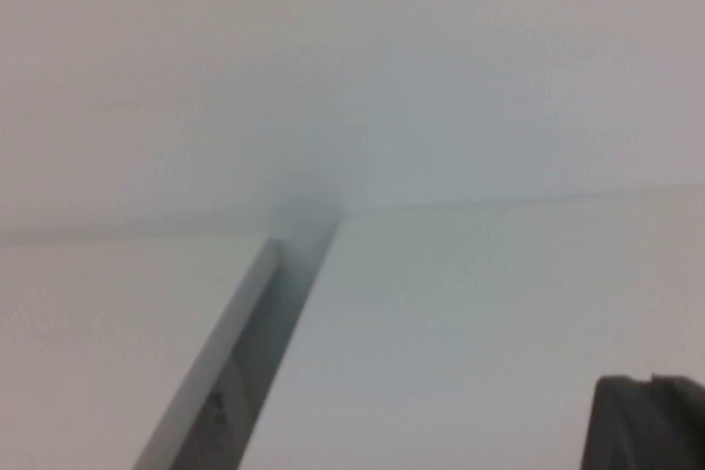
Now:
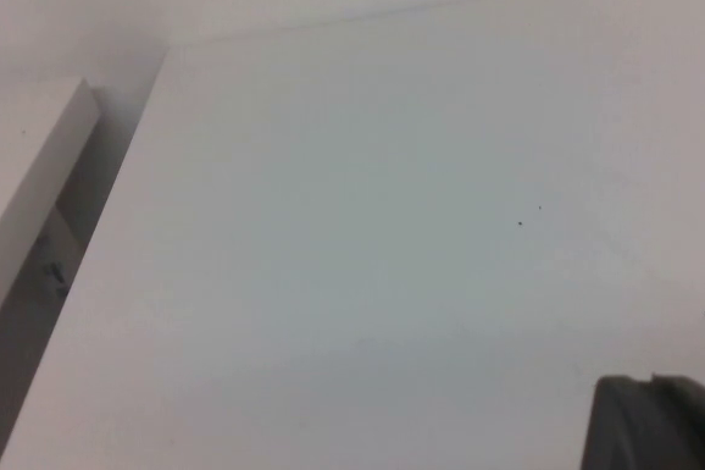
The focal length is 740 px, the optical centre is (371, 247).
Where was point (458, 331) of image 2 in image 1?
out of view
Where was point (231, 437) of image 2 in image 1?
out of view
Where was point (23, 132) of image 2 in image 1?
[225, 289]
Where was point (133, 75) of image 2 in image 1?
[310, 234]
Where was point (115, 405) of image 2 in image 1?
out of view
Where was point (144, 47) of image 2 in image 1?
[321, 211]
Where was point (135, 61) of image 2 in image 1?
[313, 223]
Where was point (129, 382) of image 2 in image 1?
out of view
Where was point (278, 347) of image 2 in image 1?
out of view
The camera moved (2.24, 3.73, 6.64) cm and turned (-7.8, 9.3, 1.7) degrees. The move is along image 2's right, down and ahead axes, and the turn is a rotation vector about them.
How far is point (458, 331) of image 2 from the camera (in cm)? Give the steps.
In image 1: out of view, so can't triangulate
Depth by eye ≈ 31.8 cm
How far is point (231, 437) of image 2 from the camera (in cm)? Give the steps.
In image 1: out of view, so can't triangulate
Depth by eye ≈ 29.8 cm
